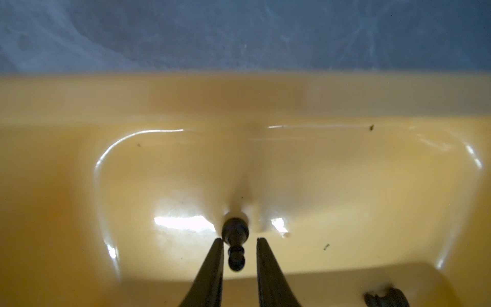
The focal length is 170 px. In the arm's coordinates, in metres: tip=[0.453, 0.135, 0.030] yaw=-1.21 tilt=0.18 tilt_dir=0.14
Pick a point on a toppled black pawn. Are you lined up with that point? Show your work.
Toppled black pawn: pixel (234, 231)
Going straight down, the gripper lands at: (237, 247)
Error right in the image ≈ -0.002 m
Error up in the image ≈ 0.004 m
Image right, in the arm's axes = (cos(yaw), sin(yaw)) = (cos(-1.21), sin(-1.21)) = (0.353, -0.936)
Image up, in the arm's axes = (-sin(yaw), cos(yaw)) = (0.936, 0.353)
Move = error right × image right + error up × image up = -0.002 × (0.353, -0.936) + 0.004 × (0.936, 0.353) = (0.003, 0.003) m
Target = tip + move = (0.453, 0.135) + (0.003, 0.003) = (0.456, 0.138) m
Length of the move = √(0.003² + 0.003²) = 0.004 m
Lined up (within 0.02 m)? 0.004 < 0.02, so yes
